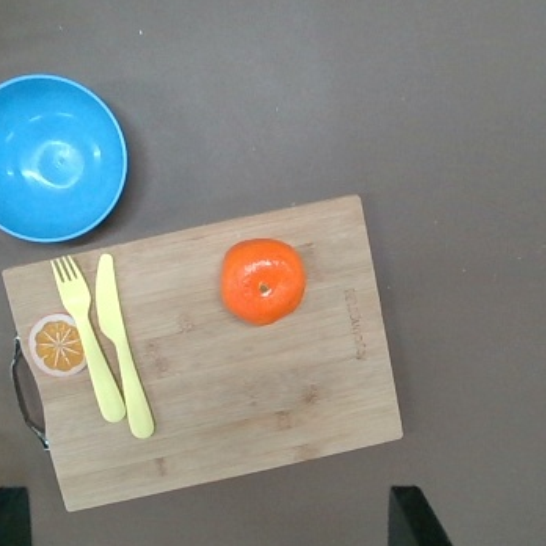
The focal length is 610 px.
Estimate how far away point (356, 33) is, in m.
0.549
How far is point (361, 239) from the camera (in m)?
0.556
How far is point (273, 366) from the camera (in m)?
0.566
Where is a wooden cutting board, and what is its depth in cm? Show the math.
Position in the image: (247, 397)
Endpoints: (40, 389), (380, 314)
Apparent span = sqrt((380 - 40)^2 + (389 - 314)^2) = 348 px
True span: about 32.1 cm
Depth = focal length * true span / apparent span = 610 * 32.1 / 348 = 56.3 cm
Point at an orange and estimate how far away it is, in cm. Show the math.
Position in the image: (264, 280)
Endpoints: (263, 239), (263, 323)
Apparent span = 323 - 239 = 84 px
True span: about 7.1 cm
Depth = focal length * true span / apparent span = 610 * 7.1 / 84 = 51.6 cm
